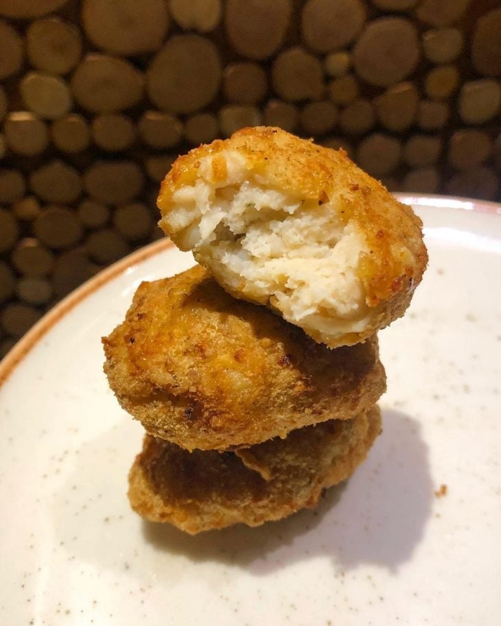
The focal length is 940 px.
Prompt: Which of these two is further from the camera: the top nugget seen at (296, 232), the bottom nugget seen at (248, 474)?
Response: bottom nugget

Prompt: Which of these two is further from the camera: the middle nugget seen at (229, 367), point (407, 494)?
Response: point (407, 494)

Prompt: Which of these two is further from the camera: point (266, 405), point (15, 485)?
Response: point (15, 485)

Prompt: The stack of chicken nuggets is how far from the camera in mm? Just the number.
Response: 169

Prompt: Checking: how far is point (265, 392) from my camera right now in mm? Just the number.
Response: 166

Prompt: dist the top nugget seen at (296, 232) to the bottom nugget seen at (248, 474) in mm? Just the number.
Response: 58

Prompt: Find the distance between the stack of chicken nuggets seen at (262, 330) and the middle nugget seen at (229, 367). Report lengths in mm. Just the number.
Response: 9

